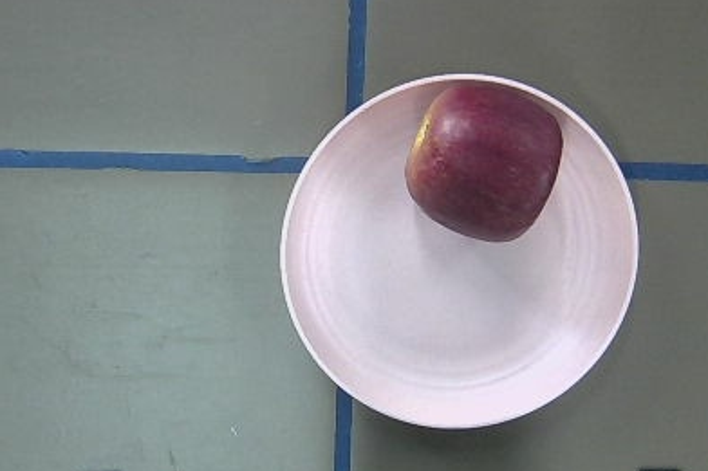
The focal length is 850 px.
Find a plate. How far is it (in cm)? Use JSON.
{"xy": [448, 329], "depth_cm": 49.5}
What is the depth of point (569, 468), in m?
0.517
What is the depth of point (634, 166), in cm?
48.5
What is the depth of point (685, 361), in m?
0.505
